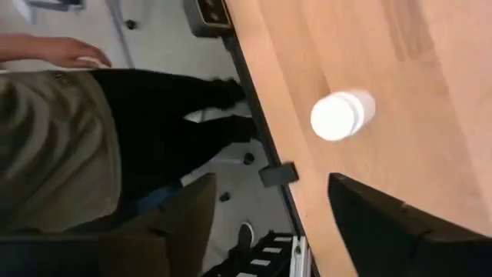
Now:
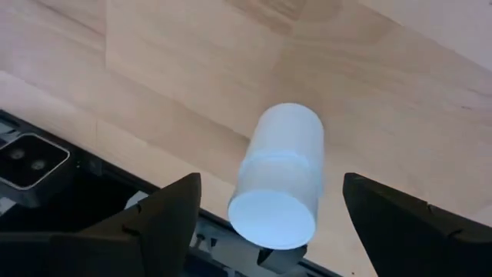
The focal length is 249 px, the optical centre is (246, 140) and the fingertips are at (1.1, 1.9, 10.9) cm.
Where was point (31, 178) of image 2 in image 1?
[209, 20]
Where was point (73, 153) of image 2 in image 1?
[230, 26]
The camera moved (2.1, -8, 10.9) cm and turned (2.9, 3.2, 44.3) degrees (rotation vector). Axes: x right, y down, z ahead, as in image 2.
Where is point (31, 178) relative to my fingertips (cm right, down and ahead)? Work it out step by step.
In image 1: (209, 20)
Lens distortion: small
With the camera's turn undone = (209, 20) rotated by (-2.9, -3.2, -44.3) degrees = (128, 96)
Parallax in x = 128 - 31 = 97 px
Pixels from centre = 128 - 246 = -118 px
Depth = (focal length * move right - pixels from centre * move ahead) / parallax = (249 * 2.1 - (-118) * 10.9) / 97 = (522.9 - (-1286.2)) / 97 = 1809.1 / 97 = 18.7 cm
Right of the camera ≈ -16.4 cm
Down from the camera ≈ 2.9 cm
From the fingertips = (right, down, depth) - fingertips = (-16.4, 2.9, 18.7) - (1.1, 1.9, 10.9) = (-17.5, 1.0, 7.8) cm
Would closing now pinch that exact spot? no
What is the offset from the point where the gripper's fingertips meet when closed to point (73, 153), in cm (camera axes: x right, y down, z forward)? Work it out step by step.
In image 1: (230, 26)
Lens distortion: small
With the camera's turn undone = (230, 26) rotated by (-2.9, -3.2, -44.3) degrees = (147, 86)
Parallax in x = 147 - 73 = 74 px
Pixels from centre = 147 - 246 = -99 px
Depth = (focal length * move right - pixels from centre * move ahead) / parallax = (249 * 2.1 - (-99) * 10.9) / 74 = (522.9 - (-1079.1)) / 74 = 1602 / 74 = 21.6 cm
Right of the camera ≈ -15.2 cm
Down from the camera ≈ 1.2 cm
From the fingertips = (right, down, depth) - fingertips = (-15.2, 1.2, 21.6) - (1.1, 1.9, 10.9) = (-16.3, -0.7, 10.7) cm
Would closing now pinch that exact spot? no
